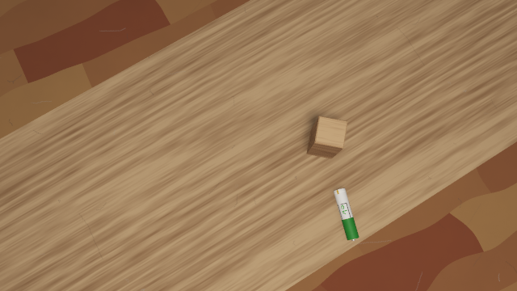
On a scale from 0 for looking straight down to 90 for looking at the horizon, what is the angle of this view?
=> 11°
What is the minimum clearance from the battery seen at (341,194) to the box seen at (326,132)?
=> 2.8cm
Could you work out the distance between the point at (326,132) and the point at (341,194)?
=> 6.6cm
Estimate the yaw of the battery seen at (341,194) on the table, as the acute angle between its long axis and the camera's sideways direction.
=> 76°
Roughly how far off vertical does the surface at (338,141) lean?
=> 89°
